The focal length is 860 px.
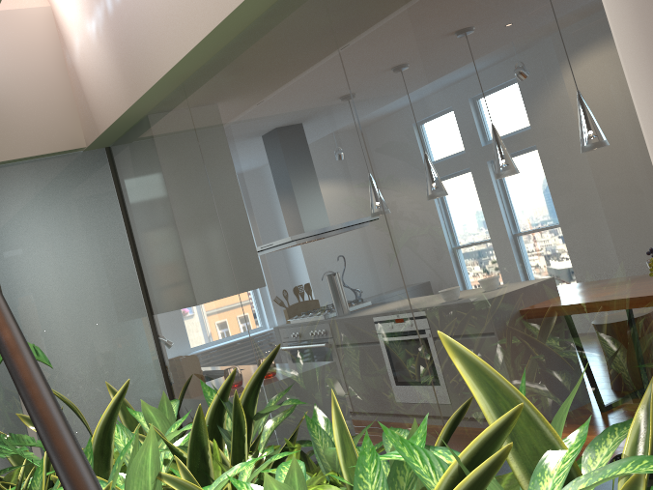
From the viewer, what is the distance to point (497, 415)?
170 cm

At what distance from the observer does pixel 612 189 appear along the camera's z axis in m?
1.98

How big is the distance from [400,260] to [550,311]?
59 cm

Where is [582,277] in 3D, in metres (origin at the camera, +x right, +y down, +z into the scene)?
(0.61, 0.08, 2.11)

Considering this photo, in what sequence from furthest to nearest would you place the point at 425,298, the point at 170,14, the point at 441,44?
1. the point at 170,14
2. the point at 425,298
3. the point at 441,44

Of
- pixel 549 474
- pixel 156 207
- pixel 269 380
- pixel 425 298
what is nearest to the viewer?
pixel 549 474

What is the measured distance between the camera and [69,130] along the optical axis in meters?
4.57

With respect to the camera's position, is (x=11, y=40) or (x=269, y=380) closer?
(x=269, y=380)

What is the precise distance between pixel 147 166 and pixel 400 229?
80.1 inches

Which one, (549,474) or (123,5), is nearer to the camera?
(549,474)

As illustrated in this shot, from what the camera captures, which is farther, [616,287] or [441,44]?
[441,44]

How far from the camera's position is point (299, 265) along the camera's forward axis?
10.6 feet

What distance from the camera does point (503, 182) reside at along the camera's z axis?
7.40 feet

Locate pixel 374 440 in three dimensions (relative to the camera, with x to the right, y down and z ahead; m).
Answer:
(0.17, 0.68, 3.07)

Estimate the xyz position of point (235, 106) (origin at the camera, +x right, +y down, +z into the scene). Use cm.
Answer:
(-36, -55, 338)

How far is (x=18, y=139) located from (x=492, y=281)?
9.80ft

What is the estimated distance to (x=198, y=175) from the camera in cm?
382

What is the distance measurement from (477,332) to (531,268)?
0.32 metres

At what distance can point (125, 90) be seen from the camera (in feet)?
12.9

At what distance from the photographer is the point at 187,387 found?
4365mm

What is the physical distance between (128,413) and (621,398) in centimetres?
269

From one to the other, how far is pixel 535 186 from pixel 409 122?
1.61 ft

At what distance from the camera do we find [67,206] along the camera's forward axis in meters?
4.59
